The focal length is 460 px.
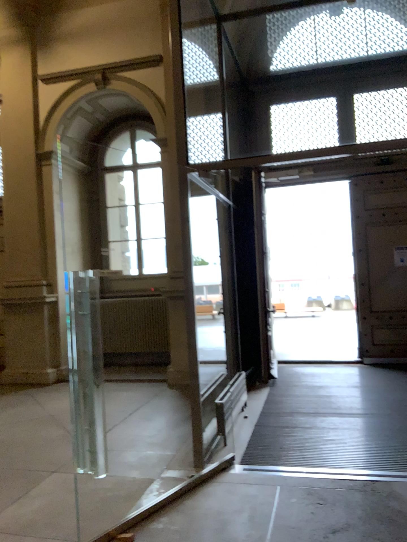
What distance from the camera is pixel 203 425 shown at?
4273 millimetres

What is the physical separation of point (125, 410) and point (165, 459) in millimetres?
1398

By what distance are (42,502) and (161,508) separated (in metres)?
0.83

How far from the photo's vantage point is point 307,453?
11.8 feet

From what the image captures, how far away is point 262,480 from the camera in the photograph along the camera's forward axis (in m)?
3.18

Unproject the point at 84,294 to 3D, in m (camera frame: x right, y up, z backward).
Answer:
(-0.68, -0.14, -2.60)

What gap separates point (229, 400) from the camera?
4.88 meters

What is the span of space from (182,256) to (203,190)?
1.90ft

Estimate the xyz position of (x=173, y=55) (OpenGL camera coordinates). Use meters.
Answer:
(-0.24, 1.68, -3.56)

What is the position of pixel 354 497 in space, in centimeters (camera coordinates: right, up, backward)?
(94, -144, -287)

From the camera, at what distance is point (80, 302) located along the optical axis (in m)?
2.61

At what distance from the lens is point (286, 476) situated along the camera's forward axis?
10.5 feet

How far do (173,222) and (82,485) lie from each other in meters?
2.04

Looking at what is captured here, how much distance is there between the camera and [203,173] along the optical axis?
11.9ft

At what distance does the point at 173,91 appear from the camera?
11.7 ft

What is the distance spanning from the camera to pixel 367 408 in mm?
4605

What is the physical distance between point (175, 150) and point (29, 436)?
299 cm
